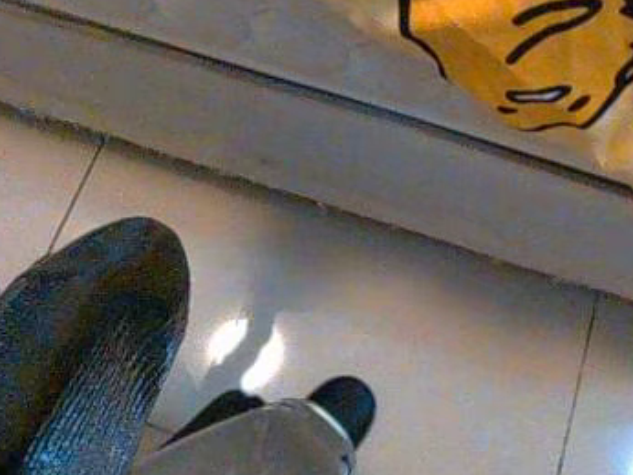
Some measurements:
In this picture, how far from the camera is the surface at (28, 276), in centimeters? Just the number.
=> 8.5
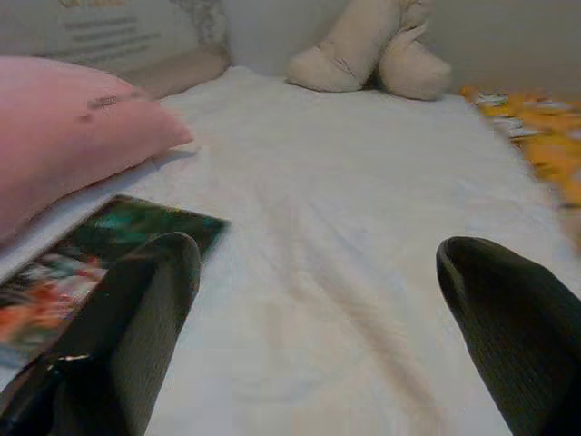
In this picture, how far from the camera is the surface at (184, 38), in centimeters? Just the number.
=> 104.6
